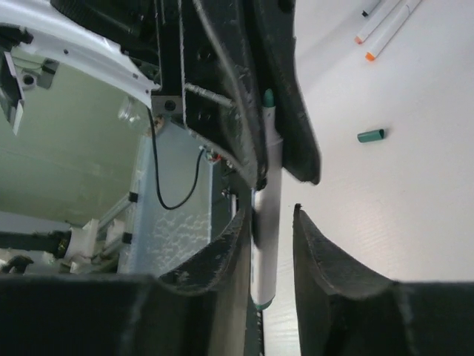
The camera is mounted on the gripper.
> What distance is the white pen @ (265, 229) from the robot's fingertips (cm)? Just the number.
1.7
